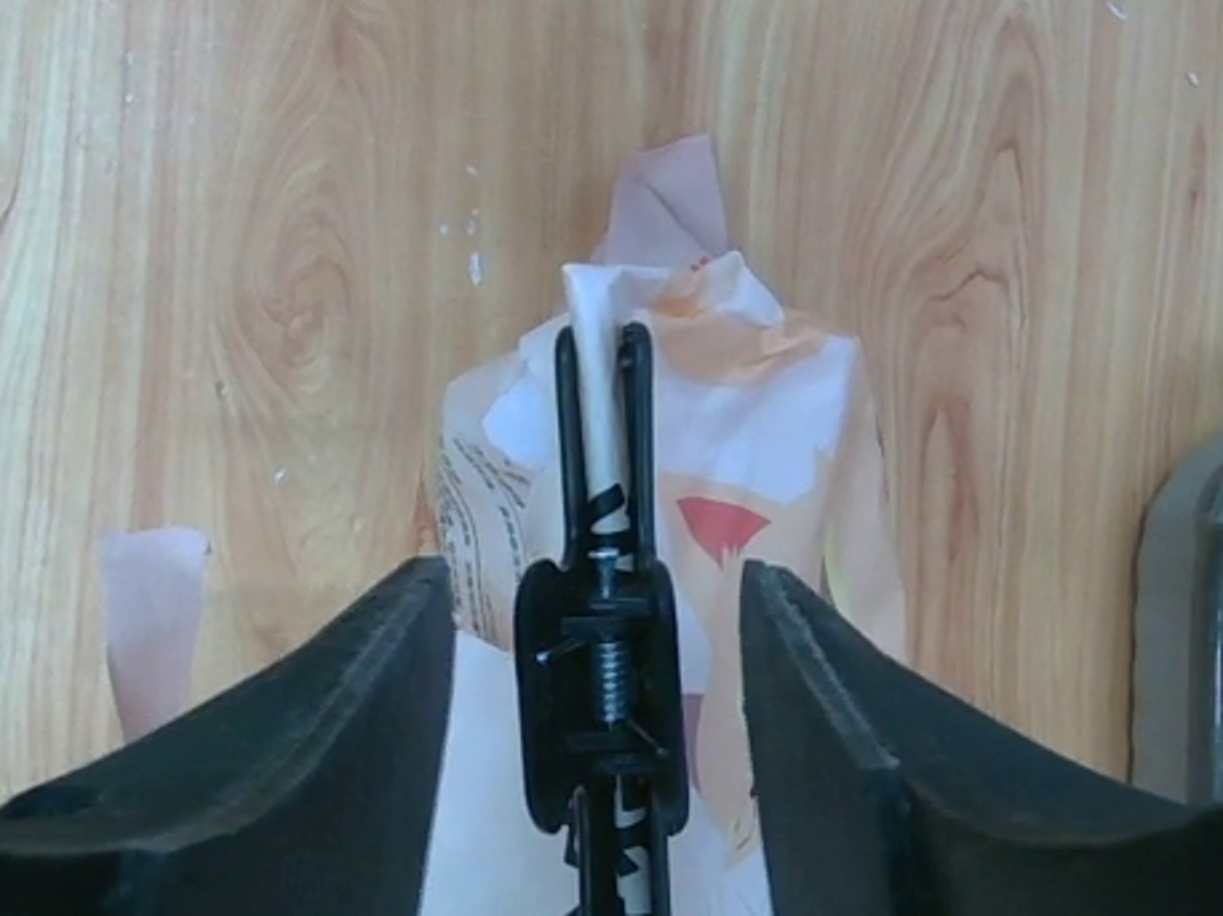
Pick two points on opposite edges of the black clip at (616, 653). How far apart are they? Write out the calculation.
Real size ≈ 2.3 cm
Edge pixels: (515, 661), (677, 649)
Size in pixels = √((677 − 515)² + (661 − 649)²) = 162 px
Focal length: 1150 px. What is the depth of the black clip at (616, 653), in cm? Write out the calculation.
Distance = focal length × real size ÷ size in pixels = 1150 × 2.3 ÷ 162 = 16.3 cm
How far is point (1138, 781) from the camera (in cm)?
36.3
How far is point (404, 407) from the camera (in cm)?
32.0
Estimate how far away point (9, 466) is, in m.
0.299
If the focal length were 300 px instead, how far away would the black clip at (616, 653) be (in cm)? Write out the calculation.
Distance = focal length × real size ÷ size in pixels = 300 × 2.3 ÷ 162 = 4.3 cm
